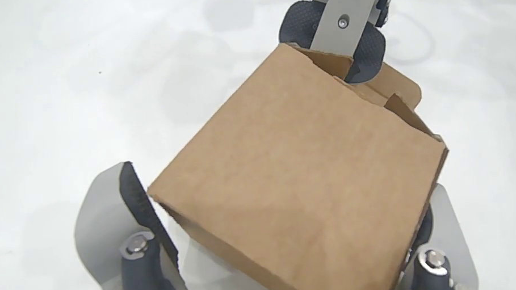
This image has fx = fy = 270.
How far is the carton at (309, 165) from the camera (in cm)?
9.4
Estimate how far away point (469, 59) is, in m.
0.261
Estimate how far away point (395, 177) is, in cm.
9.8
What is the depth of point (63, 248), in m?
0.137
